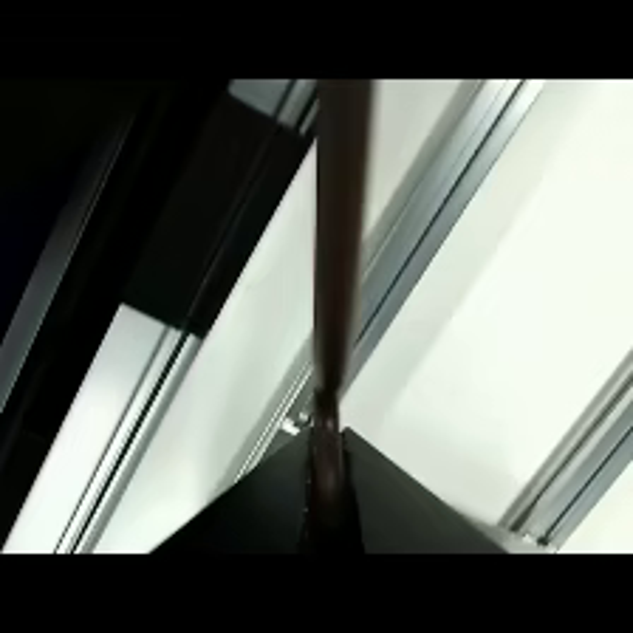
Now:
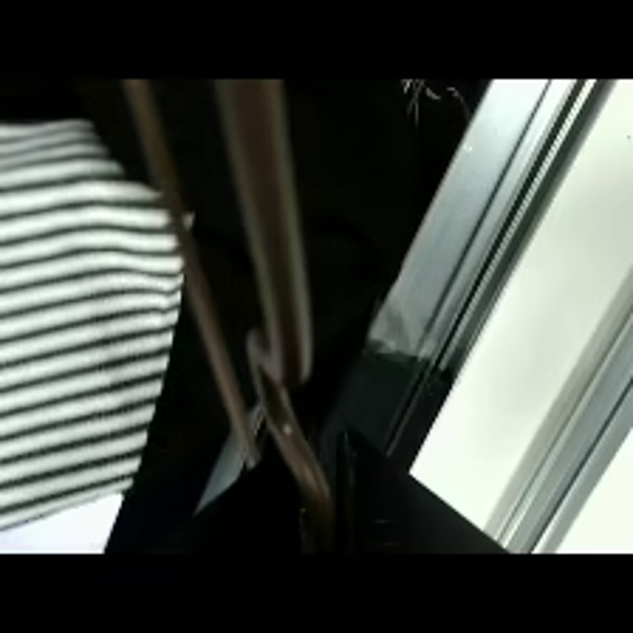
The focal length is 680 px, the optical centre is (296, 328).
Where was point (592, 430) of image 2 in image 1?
[434, 202]
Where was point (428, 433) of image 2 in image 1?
[278, 203]
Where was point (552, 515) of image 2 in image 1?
[392, 288]
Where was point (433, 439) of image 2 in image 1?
[284, 209]
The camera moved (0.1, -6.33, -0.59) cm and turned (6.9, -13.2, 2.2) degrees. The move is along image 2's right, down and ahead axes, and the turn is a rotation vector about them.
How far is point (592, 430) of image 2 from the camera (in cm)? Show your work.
In image 1: (434, 202)
Lens distortion: small
With the camera's turn undone = (434, 202) rotated by (-6.9, 13.2, -2.2) degrees = (601, 271)
Disparity in y = 271 - 430 = -159 px
Pixels from centre = 271 - 328 = -57 px
Depth = (focal length × move down - pixels from centre × move ahead) / disparity = (680 × (-6.33) - (-57) × (-0.59)) / (-159) = (-4304.4 - 33.63) / (-159) = -4338.03 / (-159) = 27.3 cm
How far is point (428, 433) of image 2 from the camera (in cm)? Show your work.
In image 1: (278, 203)
Lens distortion: small
With the camera's turn undone = (278, 203) rotated by (-6.9, 13.2, -2.2) degrees = (433, 283)
Disparity in y = 283 - 433 = -150 px
Pixels from centre = 283 - 328 = -45 px
Depth = (focal length × move down - pixels from centre × move ahead) / disparity = (680 × (-6.33) - (-45) × (-0.59)) / (-150) = (-4304.4 - 26.55) / (-150) = -4330.95 / (-150) = 28.9 cm
